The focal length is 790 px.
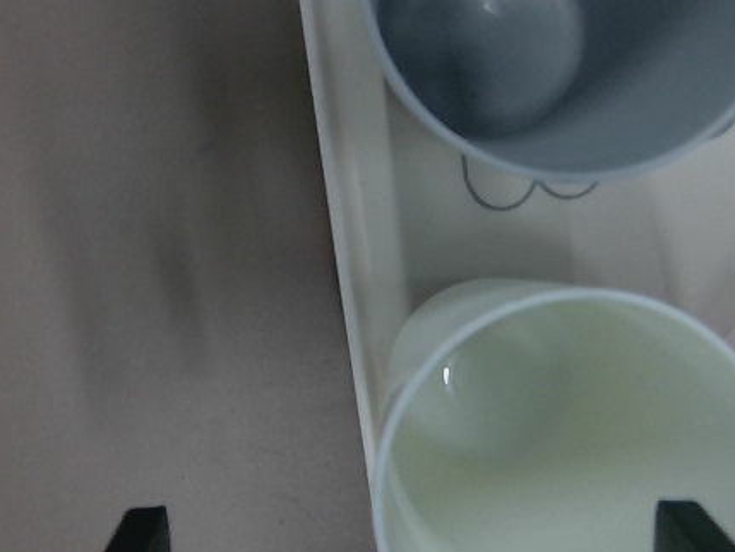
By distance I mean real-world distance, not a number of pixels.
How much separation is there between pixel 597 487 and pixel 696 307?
2.61 inches

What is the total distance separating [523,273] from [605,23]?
6.9cm

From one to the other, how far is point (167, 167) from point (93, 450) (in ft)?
0.267

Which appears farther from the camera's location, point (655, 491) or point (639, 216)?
point (639, 216)

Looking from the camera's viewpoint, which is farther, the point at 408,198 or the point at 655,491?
the point at 408,198

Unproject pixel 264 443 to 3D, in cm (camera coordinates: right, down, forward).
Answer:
(-2.9, 4.7, 22.4)

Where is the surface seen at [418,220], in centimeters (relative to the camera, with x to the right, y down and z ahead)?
(1.4, -1.5, 21.9)

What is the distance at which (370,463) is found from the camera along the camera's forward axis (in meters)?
0.224

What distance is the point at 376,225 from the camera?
0.716ft

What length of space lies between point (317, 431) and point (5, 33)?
0.448 feet

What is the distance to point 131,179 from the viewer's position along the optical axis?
21.3 centimetres

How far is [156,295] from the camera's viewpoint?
8.56 inches

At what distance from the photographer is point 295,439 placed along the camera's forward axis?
0.224 m

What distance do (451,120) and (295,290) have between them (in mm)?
63

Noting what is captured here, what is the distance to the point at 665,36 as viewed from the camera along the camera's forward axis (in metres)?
0.166

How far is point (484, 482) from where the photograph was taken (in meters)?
0.212

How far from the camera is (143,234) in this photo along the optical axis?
0.705 feet

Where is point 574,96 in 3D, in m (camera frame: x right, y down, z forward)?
(0.053, -0.046, 0.203)

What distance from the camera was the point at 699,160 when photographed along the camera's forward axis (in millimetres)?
222

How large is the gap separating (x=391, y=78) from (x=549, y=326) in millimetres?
111
